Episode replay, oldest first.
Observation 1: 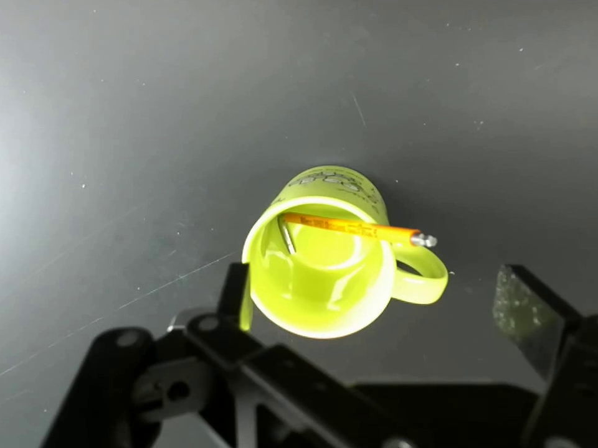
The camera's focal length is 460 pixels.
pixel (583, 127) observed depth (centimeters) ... 30.4
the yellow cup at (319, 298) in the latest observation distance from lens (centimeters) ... 30.5
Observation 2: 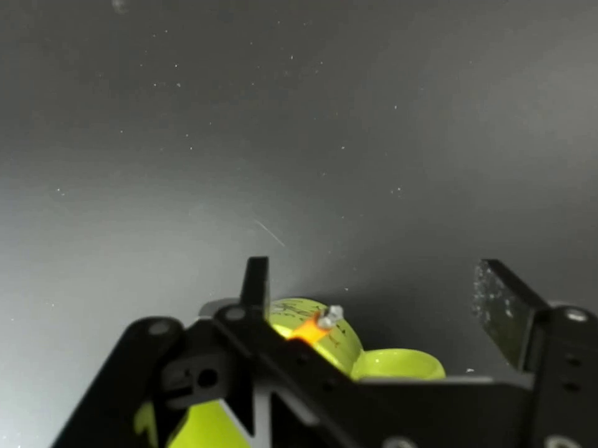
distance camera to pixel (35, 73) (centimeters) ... 31.4
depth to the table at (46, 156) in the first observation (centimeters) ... 36.3
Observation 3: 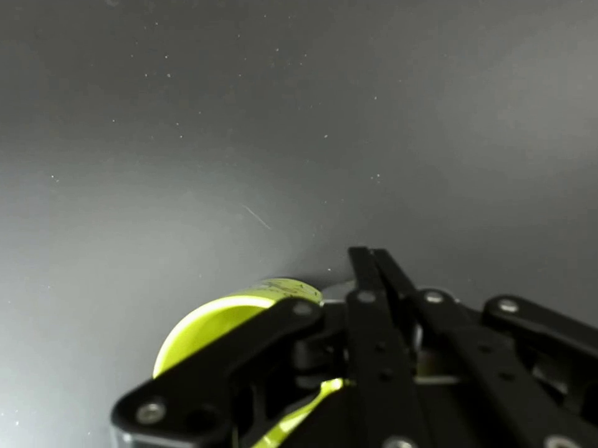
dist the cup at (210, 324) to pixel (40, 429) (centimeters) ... 19.5
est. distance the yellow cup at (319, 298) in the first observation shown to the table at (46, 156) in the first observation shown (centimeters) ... 24.7
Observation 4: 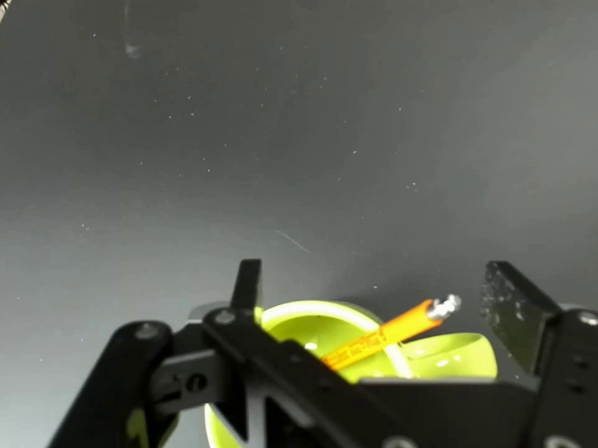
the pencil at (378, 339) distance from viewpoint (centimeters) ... 17.6
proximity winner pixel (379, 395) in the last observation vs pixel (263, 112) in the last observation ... pixel (379, 395) in the last observation
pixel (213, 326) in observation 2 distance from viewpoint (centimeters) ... 11.6
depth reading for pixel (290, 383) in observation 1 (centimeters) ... 8.6
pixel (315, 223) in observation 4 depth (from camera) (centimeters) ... 28.8
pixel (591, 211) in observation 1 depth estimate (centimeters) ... 32.0
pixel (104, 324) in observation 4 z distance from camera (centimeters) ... 30.2
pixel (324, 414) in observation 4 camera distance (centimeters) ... 7.8
